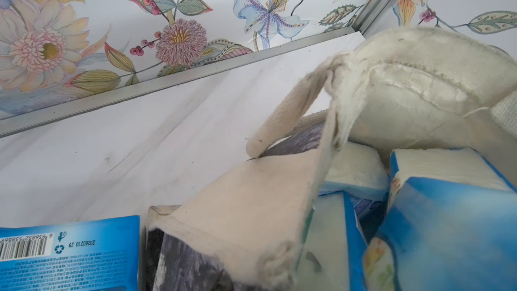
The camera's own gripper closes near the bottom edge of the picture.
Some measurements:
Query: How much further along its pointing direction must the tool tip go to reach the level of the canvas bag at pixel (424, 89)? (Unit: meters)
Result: ~0.109 m
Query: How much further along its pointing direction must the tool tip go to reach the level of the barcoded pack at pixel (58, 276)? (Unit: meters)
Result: ~0.087 m
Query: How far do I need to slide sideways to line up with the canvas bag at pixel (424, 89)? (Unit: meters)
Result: Right 0.127 m
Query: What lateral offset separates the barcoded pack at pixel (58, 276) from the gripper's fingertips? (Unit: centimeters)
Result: Left 17.1 cm
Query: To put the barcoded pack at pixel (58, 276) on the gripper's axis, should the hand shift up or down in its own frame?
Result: Down
